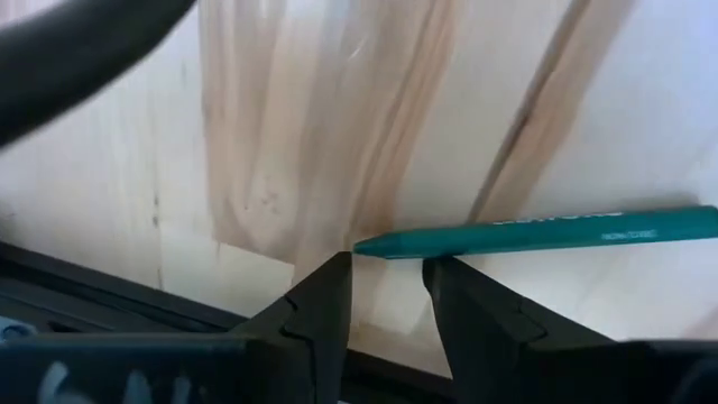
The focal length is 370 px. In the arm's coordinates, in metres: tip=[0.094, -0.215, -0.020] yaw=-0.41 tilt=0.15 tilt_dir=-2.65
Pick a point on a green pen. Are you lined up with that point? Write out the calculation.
Green pen: at (684, 223)
Going straight down, the gripper lands at: (395, 268)
Offset right in the image ≈ 0.064 m
Offset up in the image ≈ 0.027 m
Image right, in the arm's axes = (cos(yaw), sin(yaw)) = (cos(-0.41), sin(-0.41)) = (0.917, -0.399)
Image up, in the arm's axes = (-sin(yaw), cos(yaw)) = (0.399, 0.917)
Move = offset right × image right + offset up × image up = 0.064 × (0.917, -0.399) + 0.027 × (0.399, 0.917) = (0.069, -0.001) m
New position = tip + move = (0.094, -0.215) + (0.069, -0.001) = (0.163, -0.216) m
Length of the move = √(0.069² + (-0.001)²) = 0.069 m
Lined up (within 0.02 m)? 0.069 ≥ 0.02, so no
